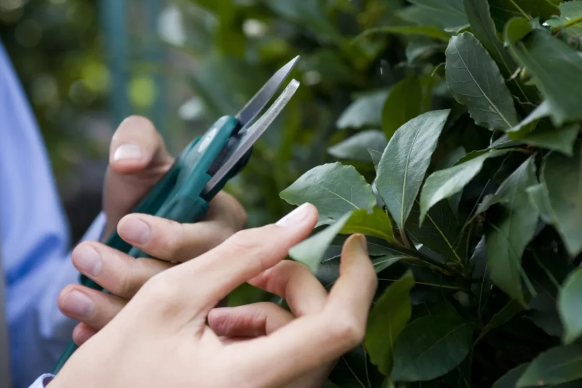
<question>Roughly how far is the garden shears at [207, 167] from the metal blade at [253, 134] in the actual scene in m?</question>
<answer>About 0.031 meters</answer>
<question>How much distance separates the camera from the garden shears at [207, 167] in m?</question>
<answer>About 0.385 meters</answer>
<question>Checking: how far is the metal blade at [253, 134] from my camera right now in m?</question>
<answer>About 0.369 meters</answer>
<question>What depth would a depth sensor at the camera report for point [117, 207] in m?</question>
<answer>About 0.472 meters</answer>
<question>If I drew a straight line from point [117, 207] to point [578, 183], how long would it be in m?</question>
<answer>About 0.279 meters</answer>
<question>Estimate depth: point [578, 183]. Answer in m.</question>
<answer>About 0.270 meters</answer>
<question>Determine whether point [573, 15] is positioned at a distance of less than 0.5 meters from the camera.</question>
<answer>Yes</answer>
<question>Tell me how far into the scene point [569, 171] sits, measured from the camera. Answer in m.</question>
<answer>About 0.275 meters</answer>
